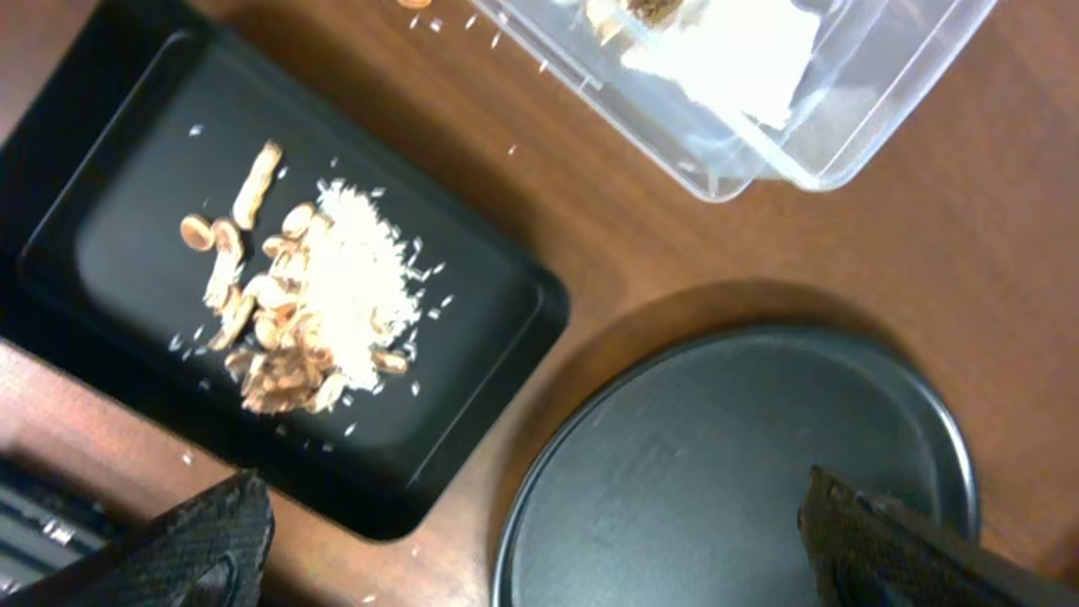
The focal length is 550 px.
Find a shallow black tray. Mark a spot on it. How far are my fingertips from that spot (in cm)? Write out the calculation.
Where the fingertips would meet: pixel (535, 498), depth ≈ 9.5 cm
Shallow black tray: pixel (110, 171), depth ≈ 29.3 cm
Ahead = object depth - fingertip depth = 29.3 - 9.5 = 19.8 cm
Right of the fingertips ≈ -23.2 cm
Down from the fingertips ≈ -10.6 cm
Distance = √(ahead² + right² + down²) = √(19.8² + (-23.2)² + (-10.6)²) = 32.3 cm
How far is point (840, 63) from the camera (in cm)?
33.4
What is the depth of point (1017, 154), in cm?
38.6
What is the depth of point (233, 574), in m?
0.08
